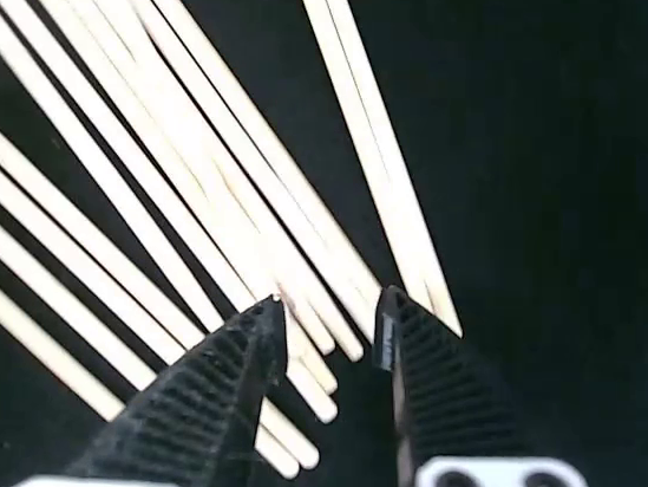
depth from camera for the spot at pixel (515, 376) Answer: Maybe 16.4 cm.
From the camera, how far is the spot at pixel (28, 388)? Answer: 14.6 cm from the camera.
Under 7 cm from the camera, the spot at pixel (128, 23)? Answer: Nope
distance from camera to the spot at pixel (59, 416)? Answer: Maybe 14.7 cm.
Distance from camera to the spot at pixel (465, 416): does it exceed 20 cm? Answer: Nope
